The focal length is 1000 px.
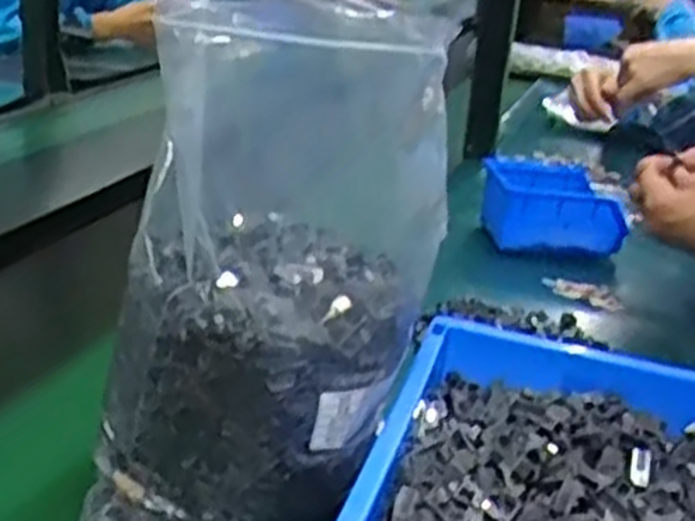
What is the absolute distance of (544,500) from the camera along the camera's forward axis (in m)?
0.535

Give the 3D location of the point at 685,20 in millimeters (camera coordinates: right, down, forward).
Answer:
(772, -548, 2321)

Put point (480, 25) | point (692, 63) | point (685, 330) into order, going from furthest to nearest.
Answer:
1. point (480, 25)
2. point (692, 63)
3. point (685, 330)

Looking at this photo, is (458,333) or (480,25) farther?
(480,25)

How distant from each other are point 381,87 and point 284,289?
0.121 metres

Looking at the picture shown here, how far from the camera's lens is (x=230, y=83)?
0.620 m

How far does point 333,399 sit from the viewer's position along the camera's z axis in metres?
0.502

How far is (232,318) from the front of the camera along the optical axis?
1.545ft

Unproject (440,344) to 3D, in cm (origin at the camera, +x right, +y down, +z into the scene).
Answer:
(6.2, 5.6, 66.9)

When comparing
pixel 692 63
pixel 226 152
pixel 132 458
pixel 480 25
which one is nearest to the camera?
pixel 132 458

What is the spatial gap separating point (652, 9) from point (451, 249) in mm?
1912

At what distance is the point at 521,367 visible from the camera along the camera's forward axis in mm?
685

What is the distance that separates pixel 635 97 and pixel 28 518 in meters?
0.983

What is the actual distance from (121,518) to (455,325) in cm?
26.7

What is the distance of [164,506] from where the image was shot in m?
0.527

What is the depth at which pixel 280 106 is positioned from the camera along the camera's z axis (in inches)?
23.64

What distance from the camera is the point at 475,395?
65.6cm

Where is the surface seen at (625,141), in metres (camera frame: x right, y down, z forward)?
(0.420, -0.180, 1.531)

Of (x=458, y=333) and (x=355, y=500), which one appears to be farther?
(x=458, y=333)

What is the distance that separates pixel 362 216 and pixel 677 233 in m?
0.366

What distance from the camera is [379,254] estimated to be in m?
0.597

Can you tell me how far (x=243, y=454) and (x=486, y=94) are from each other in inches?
38.12

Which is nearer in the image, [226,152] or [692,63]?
[226,152]
